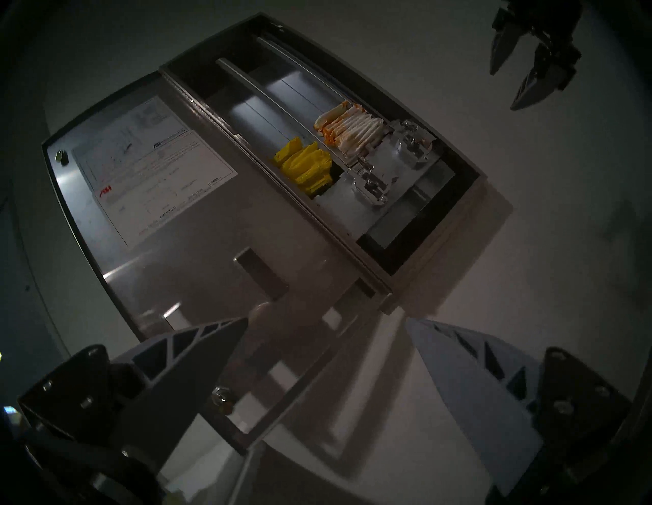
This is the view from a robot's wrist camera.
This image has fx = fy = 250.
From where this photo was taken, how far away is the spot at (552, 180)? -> Approx. 51 centimeters
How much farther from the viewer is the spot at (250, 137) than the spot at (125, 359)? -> Approx. 47 centimeters
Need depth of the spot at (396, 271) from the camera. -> Approx. 38 centimeters
